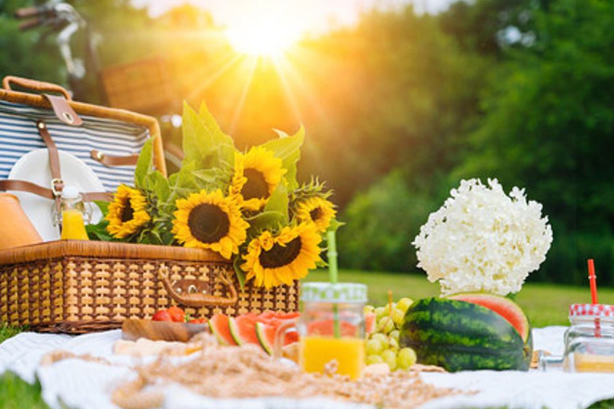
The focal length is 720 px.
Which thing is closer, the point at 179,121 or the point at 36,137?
the point at 36,137

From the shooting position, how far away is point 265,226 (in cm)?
293

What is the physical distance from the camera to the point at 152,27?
18661mm

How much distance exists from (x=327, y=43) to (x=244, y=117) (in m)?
4.86

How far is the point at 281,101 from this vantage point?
19.1m

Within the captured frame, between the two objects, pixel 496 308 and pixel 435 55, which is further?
pixel 435 55

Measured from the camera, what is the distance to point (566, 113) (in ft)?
53.8

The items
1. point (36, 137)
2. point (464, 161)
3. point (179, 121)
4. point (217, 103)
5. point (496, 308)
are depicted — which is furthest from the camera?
point (464, 161)

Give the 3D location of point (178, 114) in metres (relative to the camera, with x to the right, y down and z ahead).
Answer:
(-1.10, -0.77, 6.11)

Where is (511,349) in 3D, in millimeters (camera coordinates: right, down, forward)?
(639, 453, 2239)

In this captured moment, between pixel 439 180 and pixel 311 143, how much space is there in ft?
11.8

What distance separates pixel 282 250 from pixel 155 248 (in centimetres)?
51

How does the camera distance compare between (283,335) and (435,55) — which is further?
(435,55)

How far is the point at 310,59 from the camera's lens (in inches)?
819

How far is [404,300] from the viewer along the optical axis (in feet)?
8.84

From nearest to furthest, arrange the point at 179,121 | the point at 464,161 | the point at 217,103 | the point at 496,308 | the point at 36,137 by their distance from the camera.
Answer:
the point at 496,308, the point at 36,137, the point at 179,121, the point at 217,103, the point at 464,161

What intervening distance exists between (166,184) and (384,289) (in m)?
5.54

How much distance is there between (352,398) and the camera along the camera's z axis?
168cm

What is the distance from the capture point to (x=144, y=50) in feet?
56.4

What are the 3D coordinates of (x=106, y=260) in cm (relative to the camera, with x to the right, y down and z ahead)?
(-76, 21, 270)

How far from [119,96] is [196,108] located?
14.9ft

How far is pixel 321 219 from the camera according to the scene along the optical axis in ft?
10.1

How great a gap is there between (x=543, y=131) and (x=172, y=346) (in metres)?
16.4
